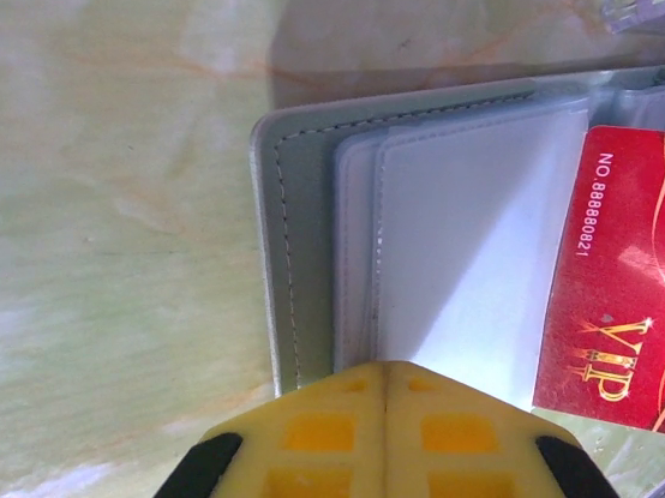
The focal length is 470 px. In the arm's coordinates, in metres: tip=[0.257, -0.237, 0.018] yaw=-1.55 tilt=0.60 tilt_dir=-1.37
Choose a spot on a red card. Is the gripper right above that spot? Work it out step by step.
Red card: pixel (661, 255)
Going straight down, the gripper lands at: (385, 357)
Error right in the picture ≈ 0.062 m
Error up in the picture ≈ 0.014 m
Picture right, in the arm's axes = (cos(yaw), sin(yaw)) = (cos(-1.55), sin(-1.55)) = (0.021, -1.000)
Picture up, in the arm's axes = (-sin(yaw), cos(yaw)) = (1.000, 0.021)
Move = error right · picture right + error up · picture up = 0.062 · (0.021, -1.000) + 0.014 · (1.000, 0.021) = (0.015, -0.062) m
Target = tip + move = (0.257, -0.237) + (0.015, -0.062) = (0.272, -0.299) m
Length of the move = √(0.015² + (-0.062)²) = 0.064 m
Lined up (within 0.02 m)? 0.064 ≥ 0.02, so no
